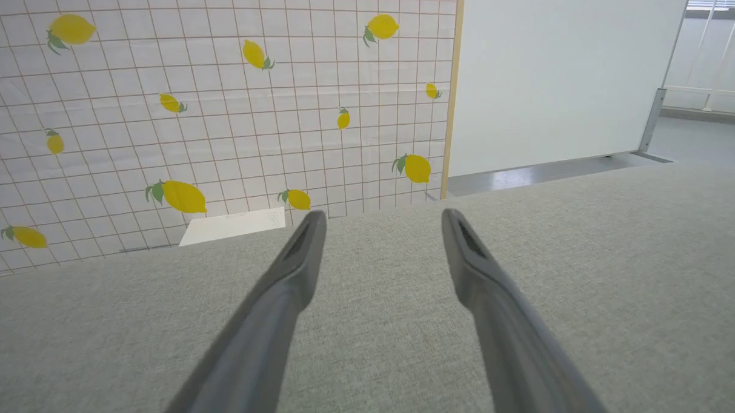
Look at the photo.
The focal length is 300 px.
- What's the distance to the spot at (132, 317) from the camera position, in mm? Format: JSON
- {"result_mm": 172}
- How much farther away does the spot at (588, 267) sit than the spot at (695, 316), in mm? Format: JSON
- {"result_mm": 42}
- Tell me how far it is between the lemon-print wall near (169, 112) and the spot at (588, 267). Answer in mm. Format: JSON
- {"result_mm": 734}
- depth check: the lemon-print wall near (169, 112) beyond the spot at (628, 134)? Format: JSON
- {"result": false}
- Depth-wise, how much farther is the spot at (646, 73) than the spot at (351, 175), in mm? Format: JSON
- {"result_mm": 382}
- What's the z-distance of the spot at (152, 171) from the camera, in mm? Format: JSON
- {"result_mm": 646}
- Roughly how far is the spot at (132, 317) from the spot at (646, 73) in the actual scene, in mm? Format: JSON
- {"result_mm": 1776}
